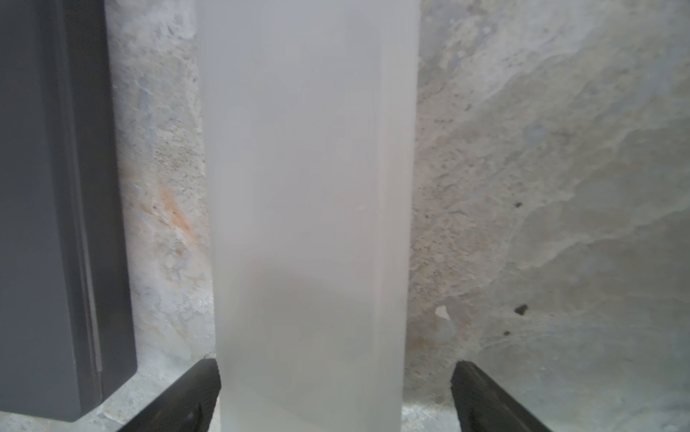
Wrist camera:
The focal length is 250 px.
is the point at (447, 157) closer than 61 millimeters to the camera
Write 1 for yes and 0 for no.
0
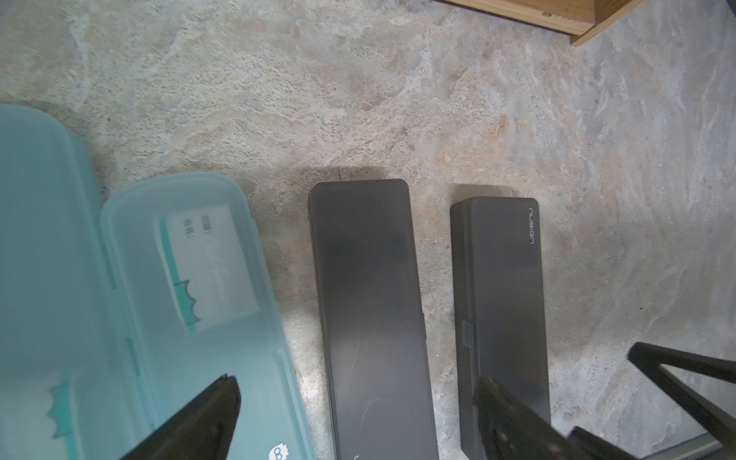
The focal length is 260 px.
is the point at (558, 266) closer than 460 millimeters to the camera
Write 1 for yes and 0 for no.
1
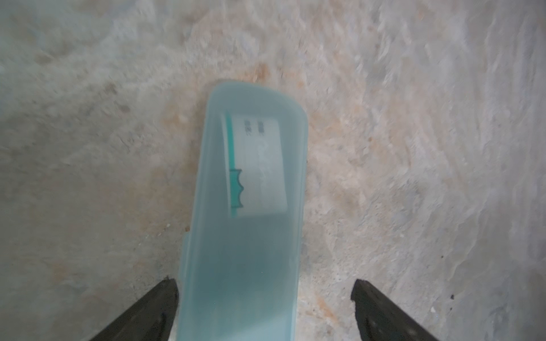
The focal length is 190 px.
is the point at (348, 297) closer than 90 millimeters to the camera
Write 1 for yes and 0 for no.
0
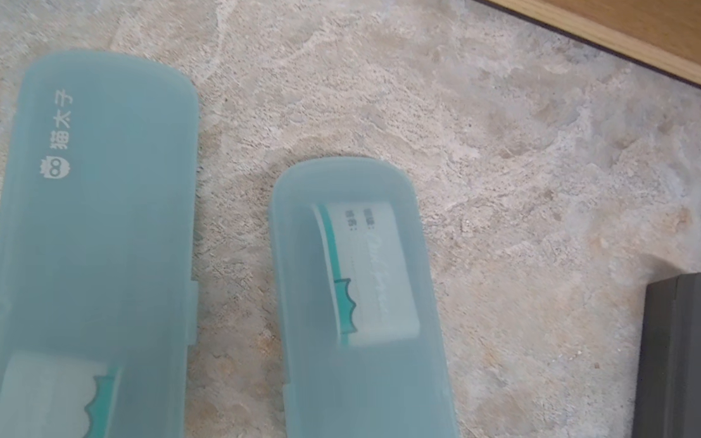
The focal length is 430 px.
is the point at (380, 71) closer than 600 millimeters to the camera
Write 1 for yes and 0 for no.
1
